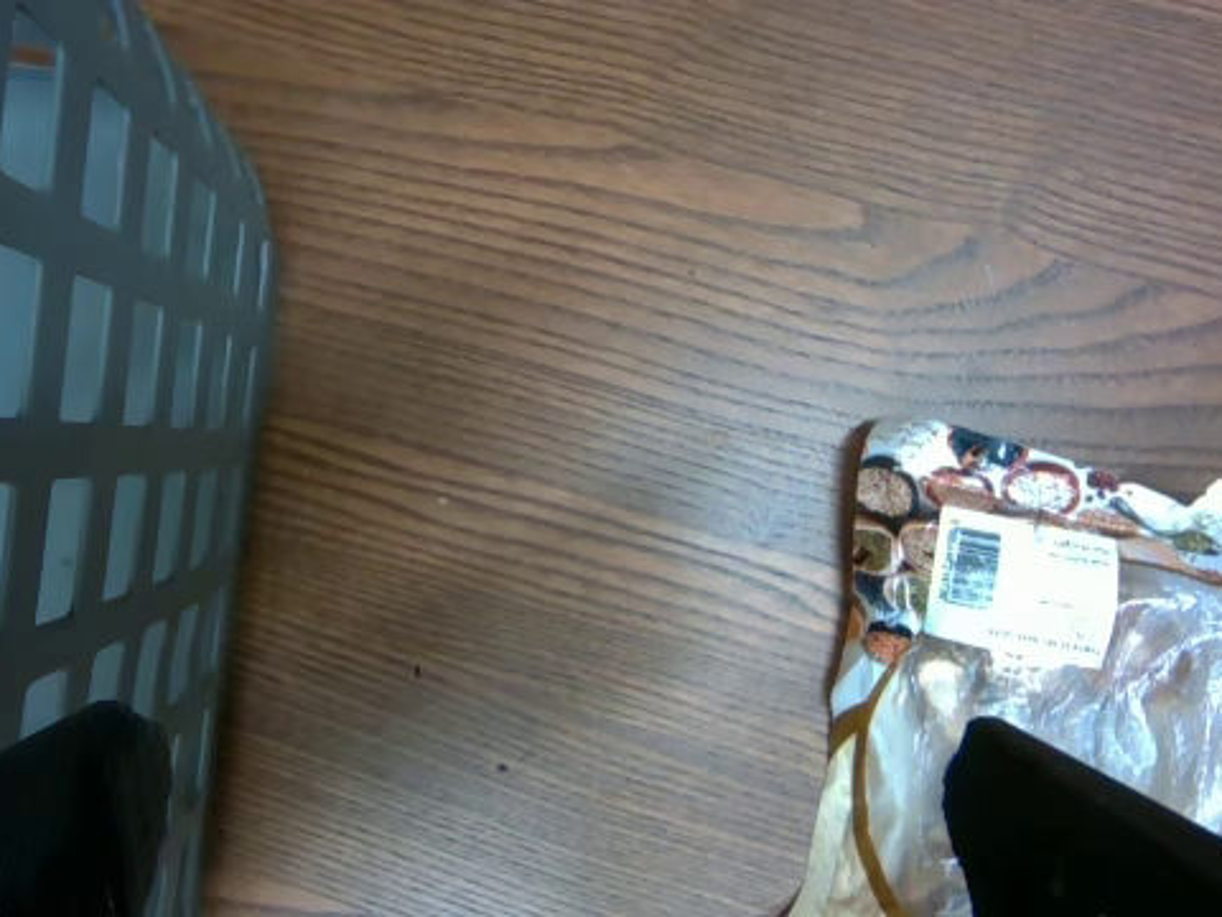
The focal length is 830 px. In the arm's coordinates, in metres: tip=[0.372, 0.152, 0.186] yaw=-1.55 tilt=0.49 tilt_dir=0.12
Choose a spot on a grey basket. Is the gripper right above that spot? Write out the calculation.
Grey basket: at (11, 385)
Where the gripper would land: (574, 574)
Gap right in the picture ≈ -0.091 m
Gap up in the picture ≈ 0.047 m
Picture right, in the arm's axes = (cos(yaw), sin(yaw)) = (cos(-1.55), sin(-1.55)) = (0.021, -1.000)
Picture up, in the arm's axes = (-sin(yaw), cos(yaw)) = (1.000, 0.021)
Move = gap right · picture right + gap up · picture up = -0.091 · (0.021, -1.000) + 0.047 · (1.000, 0.021) = (0.045, 0.092) m
Target = tip + move = (0.372, 0.152) + (0.045, 0.092) = (0.417, 0.244) m
Distance to move = √(0.045² + 0.092²) = 0.102 m
Lined up (within 0.02 m)? 0.102 ≥ 0.02, so no
